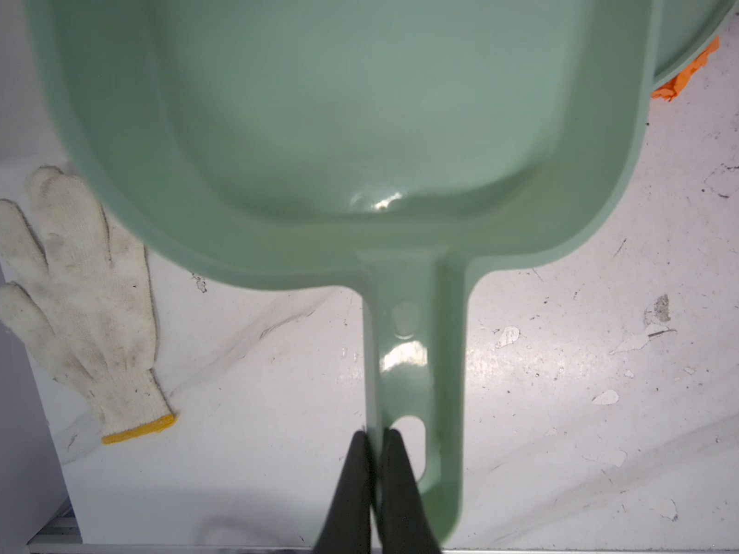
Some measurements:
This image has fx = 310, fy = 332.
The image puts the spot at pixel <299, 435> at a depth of 26.5 cm.
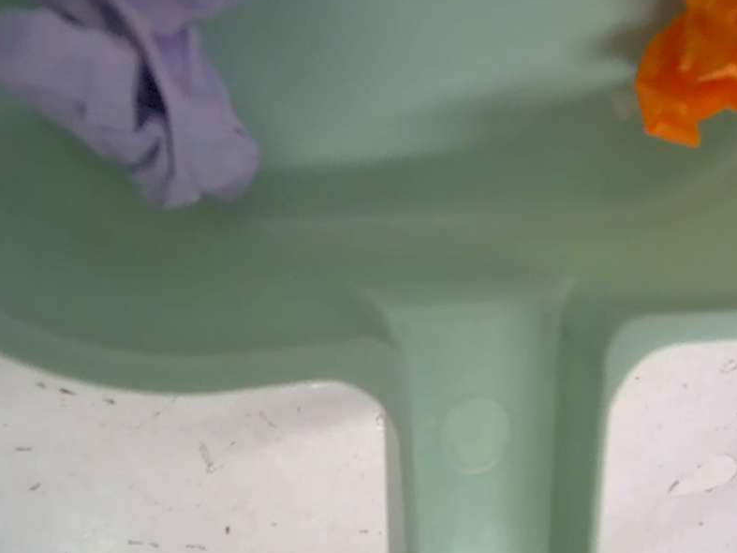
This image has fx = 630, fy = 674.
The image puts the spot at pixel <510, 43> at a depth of 9.8 cm.
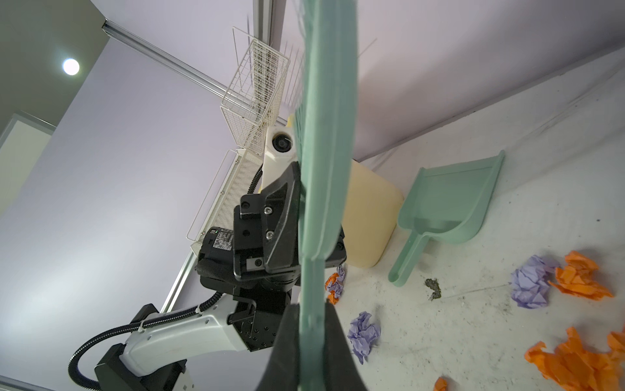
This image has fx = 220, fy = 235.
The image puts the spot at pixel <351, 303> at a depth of 46.4 cm.
